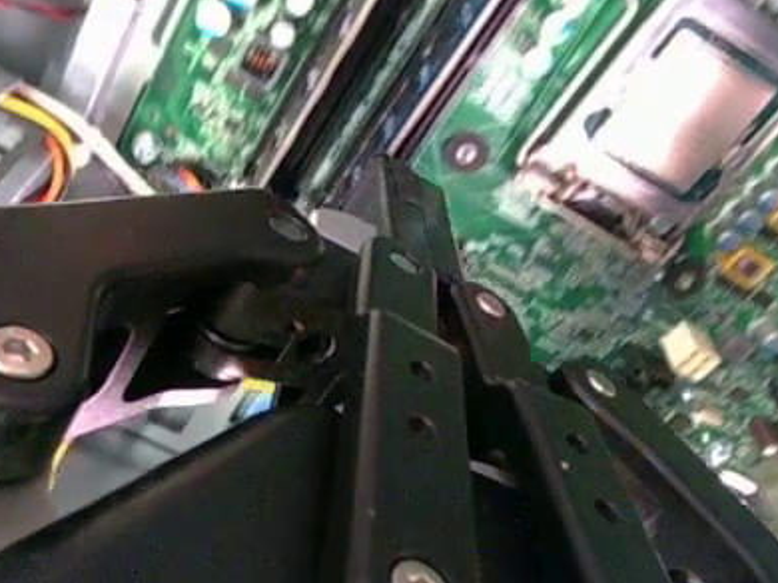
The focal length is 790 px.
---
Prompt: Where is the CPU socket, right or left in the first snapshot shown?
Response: right

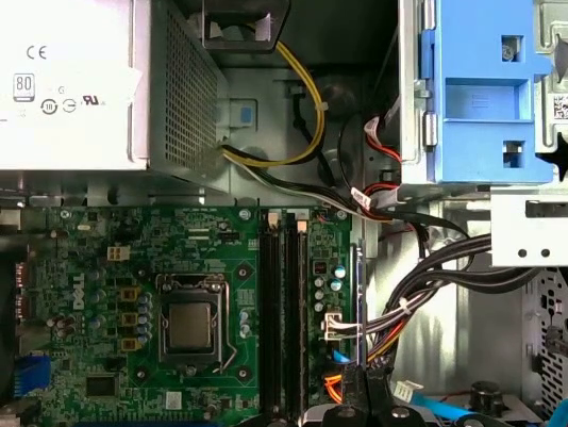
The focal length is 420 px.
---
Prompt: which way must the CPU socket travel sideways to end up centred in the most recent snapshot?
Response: right

